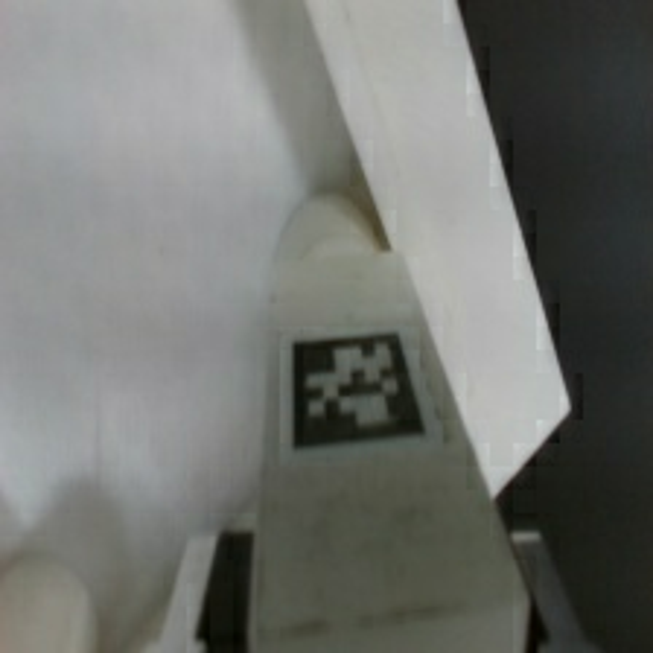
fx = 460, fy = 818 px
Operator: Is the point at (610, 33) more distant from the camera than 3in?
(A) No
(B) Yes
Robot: (B) Yes
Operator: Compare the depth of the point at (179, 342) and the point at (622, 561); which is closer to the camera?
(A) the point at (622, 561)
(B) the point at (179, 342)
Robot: (B) the point at (179, 342)
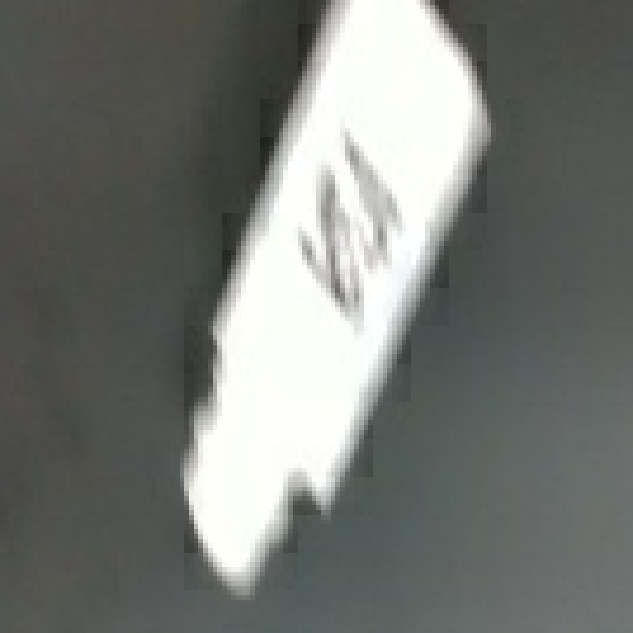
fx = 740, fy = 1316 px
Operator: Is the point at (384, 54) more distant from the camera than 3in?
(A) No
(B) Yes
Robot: (B) Yes
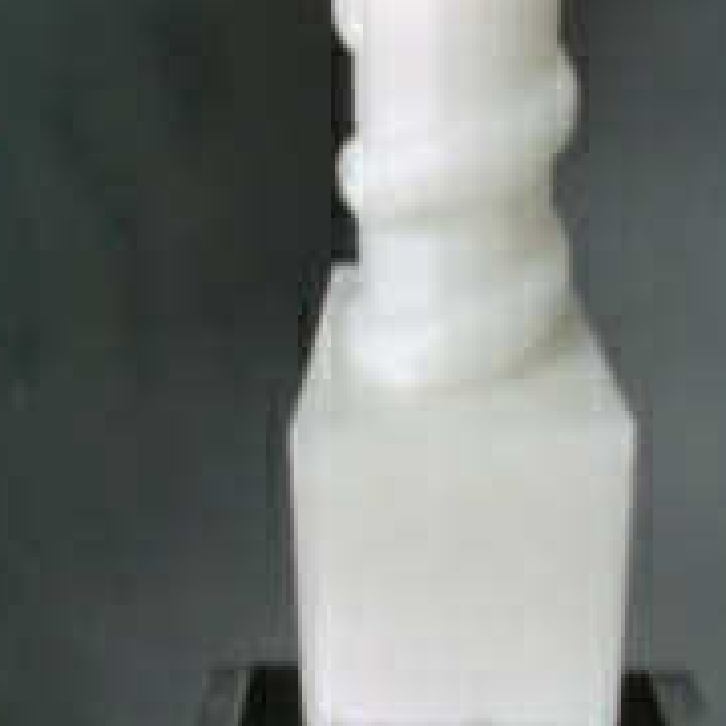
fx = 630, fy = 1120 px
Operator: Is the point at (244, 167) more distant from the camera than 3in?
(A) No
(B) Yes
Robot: (B) Yes
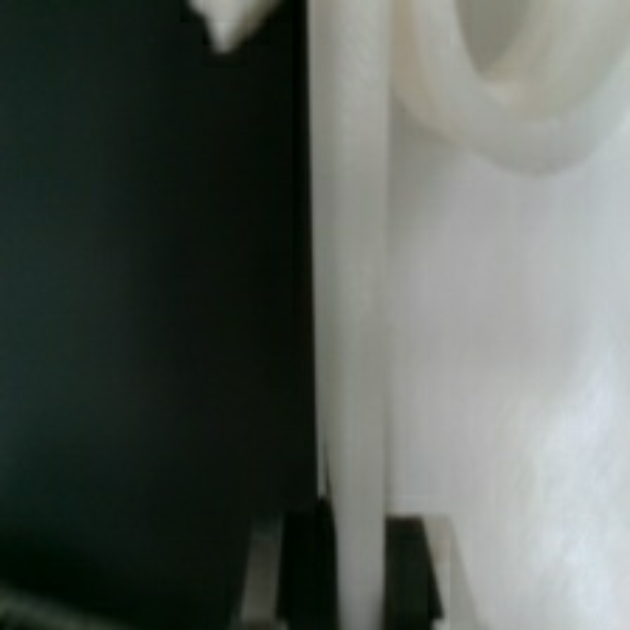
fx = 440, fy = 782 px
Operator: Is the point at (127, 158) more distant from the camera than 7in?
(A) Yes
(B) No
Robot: (B) No
